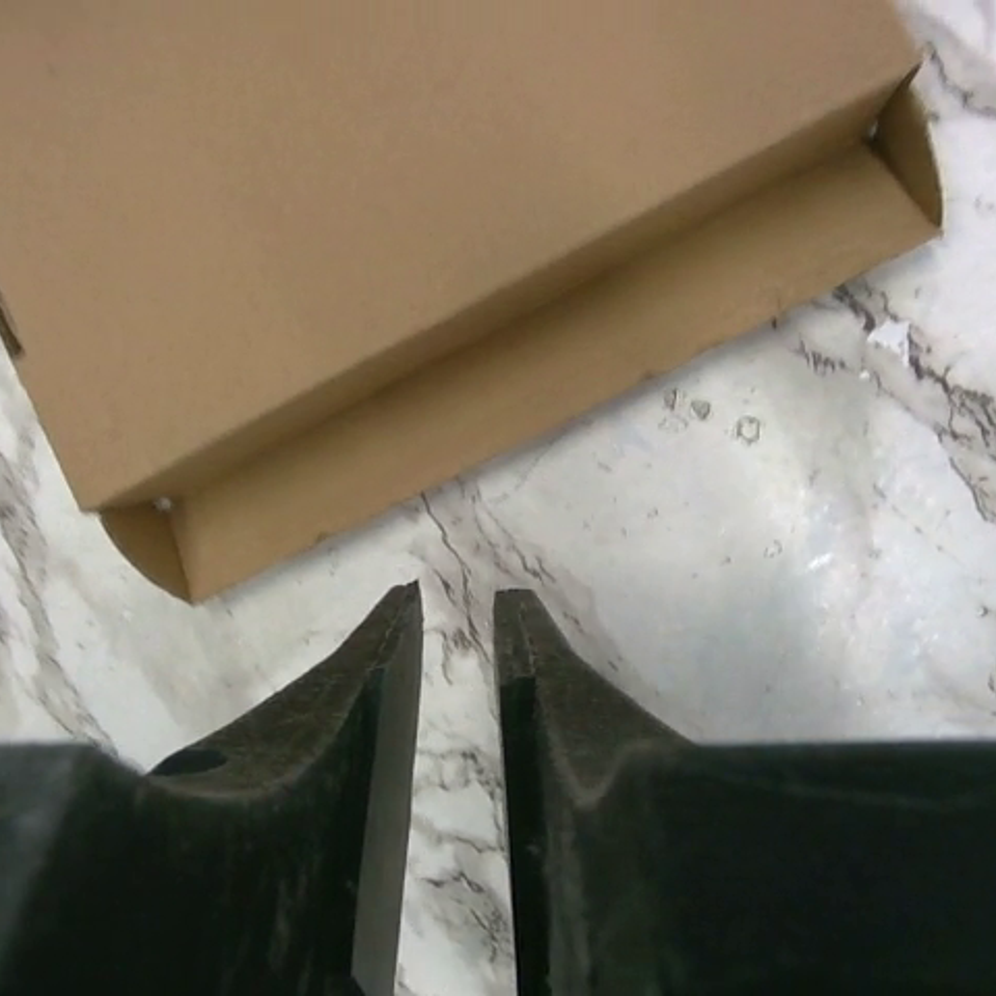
Prompt: How far must the jaws travel forward to reach the level of the box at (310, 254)? No need to be exact.
Response: About 71 mm, forward only.

Prompt: How far apart sideways are the gripper tips and the box, and in what direction? No need to be exact.
Response: Approximately 32 mm left.

